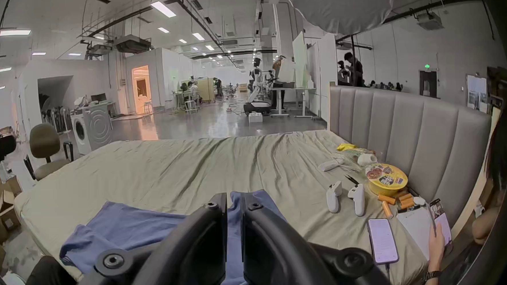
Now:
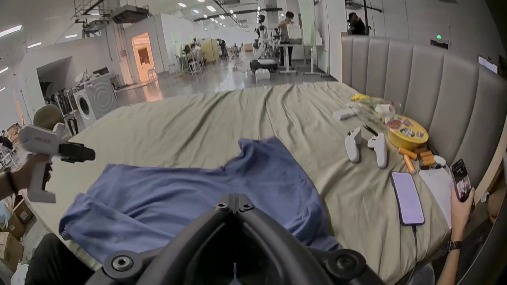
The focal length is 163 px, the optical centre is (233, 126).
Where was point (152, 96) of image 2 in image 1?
[147, 130]
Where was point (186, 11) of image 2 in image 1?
[186, 48]
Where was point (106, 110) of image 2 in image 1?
[102, 140]
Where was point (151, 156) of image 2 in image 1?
[149, 200]
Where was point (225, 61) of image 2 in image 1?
[220, 100]
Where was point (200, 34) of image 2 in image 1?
[198, 72]
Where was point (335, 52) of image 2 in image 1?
[325, 97]
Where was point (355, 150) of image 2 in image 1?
[335, 202]
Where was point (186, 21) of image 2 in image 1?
[185, 58]
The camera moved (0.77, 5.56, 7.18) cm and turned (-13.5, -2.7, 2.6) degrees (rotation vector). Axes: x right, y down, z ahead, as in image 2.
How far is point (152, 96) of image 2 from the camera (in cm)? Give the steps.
Same point in image 1: (147, 130)
Lens distortion: too large to triangulate
Depth ~ 390.5 cm
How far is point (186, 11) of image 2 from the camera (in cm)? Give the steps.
Same point in image 1: (186, 48)
Lens distortion: too large to triangulate
Depth ~ 624.0 cm
